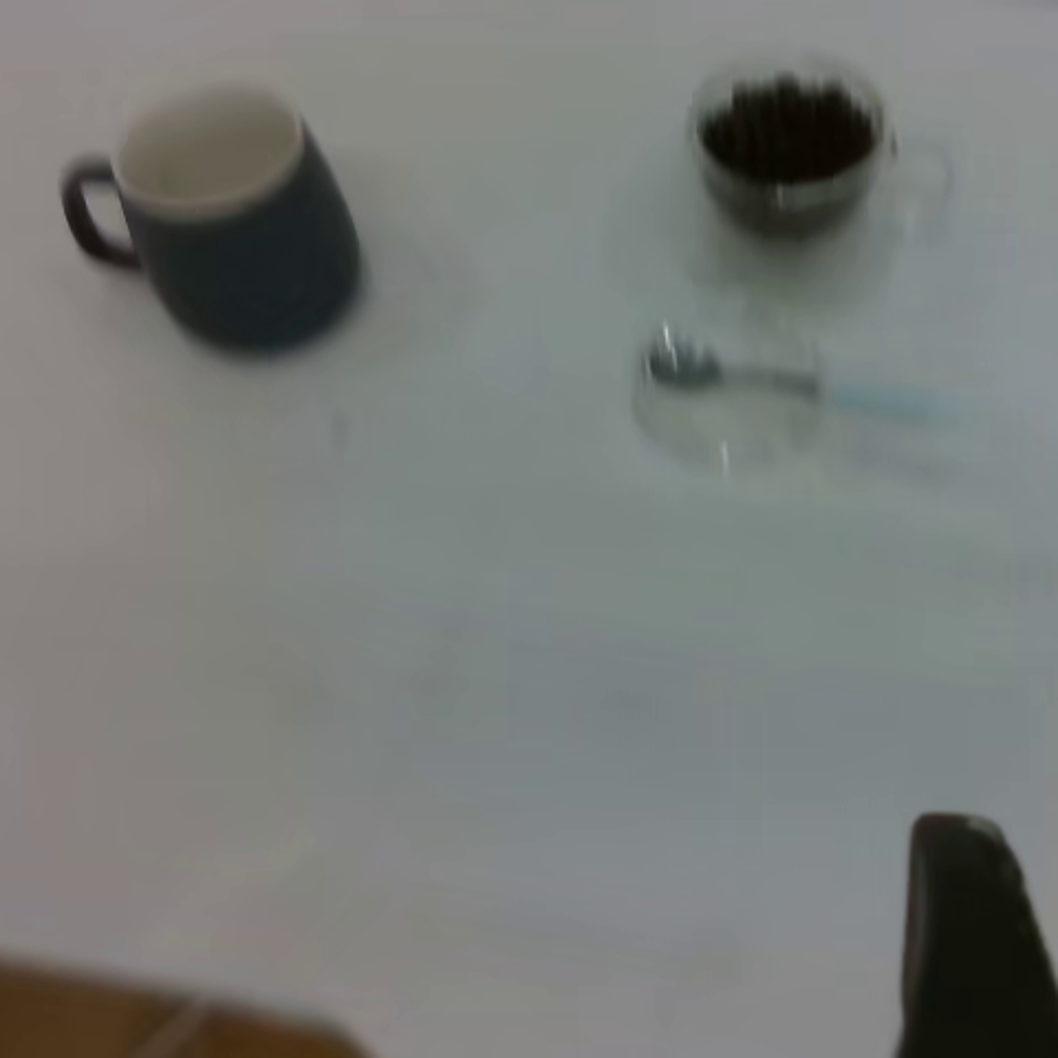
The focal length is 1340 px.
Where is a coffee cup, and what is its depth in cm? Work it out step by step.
Location: (243, 241)
Edges: (145, 275), (327, 166)
Apparent span = √((327 − 145)² + (275 − 166)²) = 212 px
Real span ≈ 9.2 cm
Distance = focal length × real span ÷ apparent span = 1340 × 9.2 ÷ 212 = 58.2 cm
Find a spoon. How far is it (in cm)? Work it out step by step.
Location: (679, 362)
Edges: (647, 349), (919, 423)
Apparent span = √((919 − 647)² + (423 − 349)²) = 282 px
Real span ≈ 12.6 cm
Distance = focal length × real span ÷ apparent span = 1340 × 12.6 ÷ 282 = 59.9 cm
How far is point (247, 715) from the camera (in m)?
0.520
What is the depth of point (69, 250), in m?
0.649
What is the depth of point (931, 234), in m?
0.634
